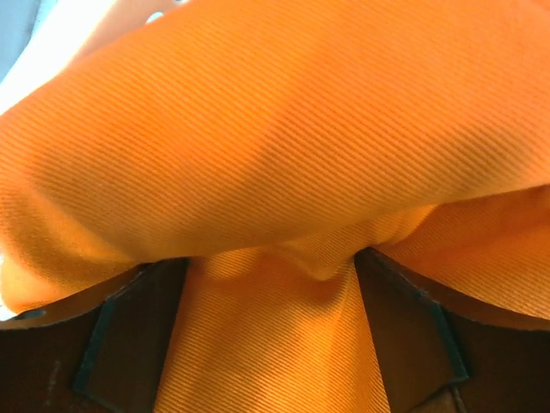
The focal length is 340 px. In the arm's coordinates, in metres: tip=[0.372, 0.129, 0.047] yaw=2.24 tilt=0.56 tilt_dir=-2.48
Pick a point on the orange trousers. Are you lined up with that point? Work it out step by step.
Orange trousers: pixel (284, 154)
Going straight down, the gripper lands at: (271, 253)
Error right in the picture ≈ 0.003 m
Error up in the picture ≈ 0.052 m
Picture right, in the arm's axes = (cos(yaw), sin(yaw)) = (cos(2.24), sin(2.24)) = (-0.620, 0.784)
Picture up, in the arm's axes = (-sin(yaw), cos(yaw)) = (-0.784, -0.620)
Move = error right · picture right + error up · picture up = 0.003 · (-0.620, 0.784) + 0.052 · (-0.784, -0.620) = (-0.043, -0.030) m
Target = tip + move = (0.372, 0.129) + (-0.043, -0.030) = (0.329, 0.099) m
Distance to move = √((-0.043)² + (-0.030)²) = 0.052 m
Lined up (within 0.02 m)? 0.052 ≥ 0.02, so no
